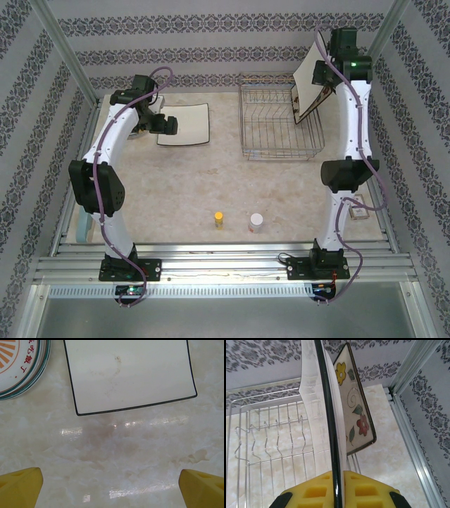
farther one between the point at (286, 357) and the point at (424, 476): the point at (424, 476)
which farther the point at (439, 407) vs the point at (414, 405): the point at (414, 405)
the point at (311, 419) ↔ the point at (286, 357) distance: 159 mm
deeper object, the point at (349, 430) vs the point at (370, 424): the point at (349, 430)
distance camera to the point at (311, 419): 272 mm
